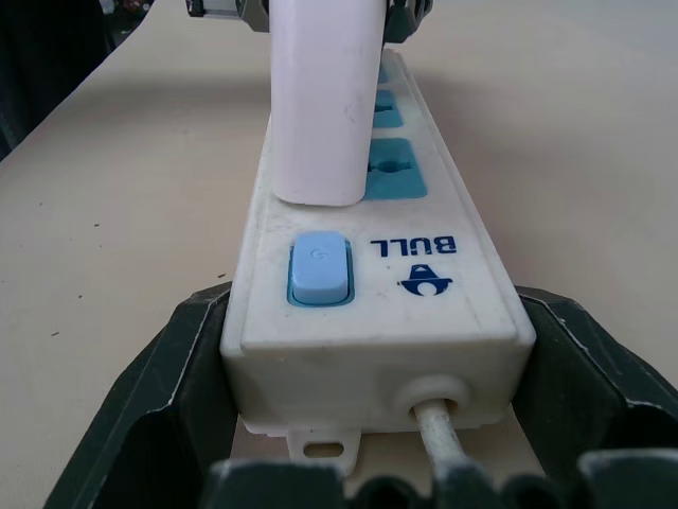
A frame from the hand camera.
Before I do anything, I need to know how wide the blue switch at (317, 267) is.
Close to 1.2 centimetres.

